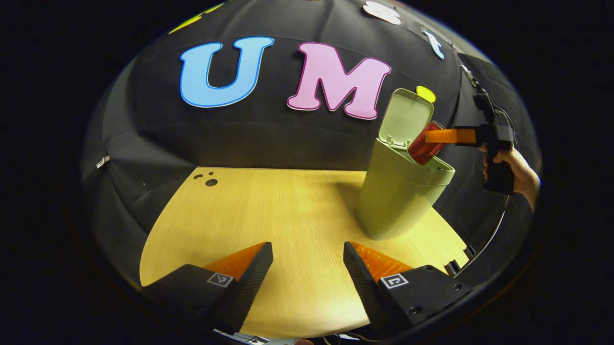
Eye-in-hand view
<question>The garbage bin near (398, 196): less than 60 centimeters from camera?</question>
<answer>Yes.</answer>
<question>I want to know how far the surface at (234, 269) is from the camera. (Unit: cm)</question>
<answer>The camera is 8.6 centimeters from the surface at (234, 269).</answer>
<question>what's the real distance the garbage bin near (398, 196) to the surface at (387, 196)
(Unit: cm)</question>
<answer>I get 3.5 centimeters.</answer>
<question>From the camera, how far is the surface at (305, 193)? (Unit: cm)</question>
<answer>Maybe 56.6 centimeters.</answer>
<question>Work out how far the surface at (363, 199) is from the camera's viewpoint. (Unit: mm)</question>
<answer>It's about 460 millimeters away.</answer>
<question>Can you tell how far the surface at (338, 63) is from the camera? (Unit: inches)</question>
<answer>14.2 inches.</answer>
